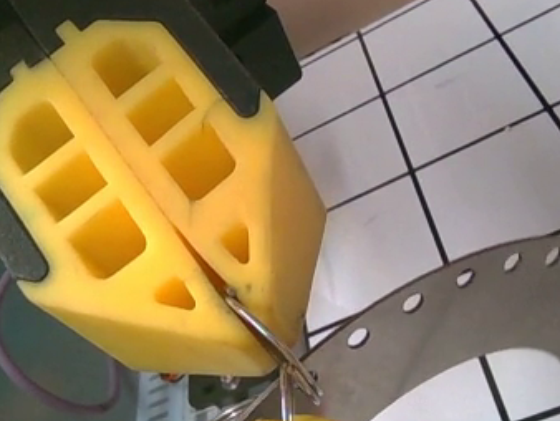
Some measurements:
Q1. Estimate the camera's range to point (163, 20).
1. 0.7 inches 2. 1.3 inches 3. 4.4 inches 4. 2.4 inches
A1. 3.

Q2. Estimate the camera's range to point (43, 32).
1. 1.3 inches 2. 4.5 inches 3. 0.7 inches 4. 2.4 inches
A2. 2.

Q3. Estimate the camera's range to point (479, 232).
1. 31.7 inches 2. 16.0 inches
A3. 2.

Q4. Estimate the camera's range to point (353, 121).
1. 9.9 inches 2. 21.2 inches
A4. 2.

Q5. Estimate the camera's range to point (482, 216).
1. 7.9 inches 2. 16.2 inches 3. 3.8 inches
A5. 2.

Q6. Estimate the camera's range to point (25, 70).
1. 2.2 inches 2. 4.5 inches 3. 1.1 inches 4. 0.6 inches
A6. 2.

